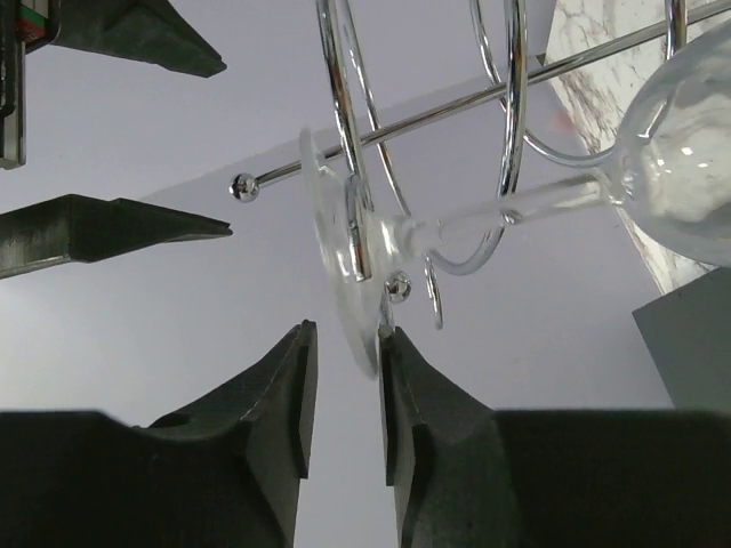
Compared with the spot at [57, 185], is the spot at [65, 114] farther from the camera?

No

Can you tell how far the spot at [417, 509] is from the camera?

Roughly 6.3 cm

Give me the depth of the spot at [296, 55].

Roughly 52.6 cm

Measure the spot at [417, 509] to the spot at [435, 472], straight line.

Roughly 1.8 cm

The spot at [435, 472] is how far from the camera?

Roughly 4.9 cm

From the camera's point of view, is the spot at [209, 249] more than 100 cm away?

No

